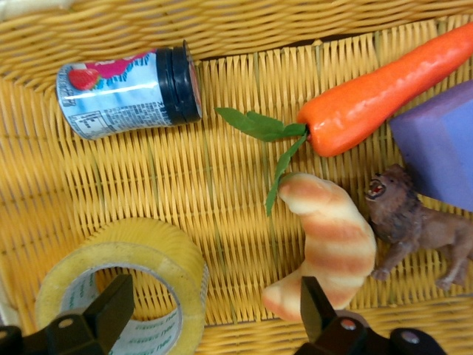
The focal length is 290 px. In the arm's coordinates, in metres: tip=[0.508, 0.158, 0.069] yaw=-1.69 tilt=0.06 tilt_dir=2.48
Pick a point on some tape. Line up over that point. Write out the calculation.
Tape: pixel (194, 274)
Where the gripper would land: (226, 238)
Offset right in the image ≈ -0.021 m
Offset up in the image ≈ -0.012 m
Image right, in the arm's axes = (cos(yaw), sin(yaw)) = (cos(-1.69), sin(-1.69)) = (-0.119, -0.993)
Image up, in the arm's axes = (-sin(yaw), cos(yaw)) = (0.993, -0.119)
Move = offset right × image right + offset up × image up = -0.021 × (-0.119, -0.993) + (-0.012) × (0.993, -0.119) = (-0.009, 0.022) m
Target = tip + move = (0.508, 0.158) + (-0.009, 0.022) = (0.499, 0.180) m
Length of the move = √((-0.009)² + 0.022²) = 0.024 m
Lined up to begin with (within 0.02 m)? 0.024 ≥ 0.02, so no
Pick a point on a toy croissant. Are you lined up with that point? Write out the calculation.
Toy croissant: pixel (329, 248)
Where the gripper would land: (226, 238)
Offset right in the image ≈ 0.072 m
Offset up in the image ≈ 0.007 m, ignoring height (the point only appears below the landing spot because of the viewpoint)
Image right, in the arm's axes = (cos(yaw), sin(yaw)) = (cos(-1.69), sin(-1.69)) = (-0.119, -0.993)
Image up, in the arm's axes = (-sin(yaw), cos(yaw)) = (0.993, -0.119)
Move = offset right × image right + offset up × image up = 0.072 × (-0.119, -0.993) + 0.007 × (0.993, -0.119) = (-0.002, -0.072) m
Target = tip + move = (0.508, 0.158) + (-0.002, -0.072) = (0.506, 0.086) m
Length of the move = √((-0.002)² + (-0.072)²) = 0.072 m
Lined up (within 0.02 m)? 0.072 ≥ 0.02, so no
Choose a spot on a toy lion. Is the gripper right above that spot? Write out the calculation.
Toy lion: pixel (414, 222)
Where the gripper would land: (226, 238)
Offset right in the image ≈ 0.131 m
Offset up in the image ≈ 0.024 m
Image right, in the arm's axes = (cos(yaw), sin(yaw)) = (cos(-1.69), sin(-1.69)) = (-0.119, -0.993)
Image up, in the arm's axes = (-sin(yaw), cos(yaw)) = (0.993, -0.119)
Move = offset right × image right + offset up × image up = 0.131 × (-0.119, -0.993) + 0.024 × (0.993, -0.119) = (0.008, -0.133) m
Target = tip + move = (0.508, 0.158) + (0.008, -0.133) = (0.516, 0.025) m
Length of the move = √(0.008² + (-0.133)²) = 0.133 m
Lined up (within 0.02 m)? 0.133 ≥ 0.02, so no
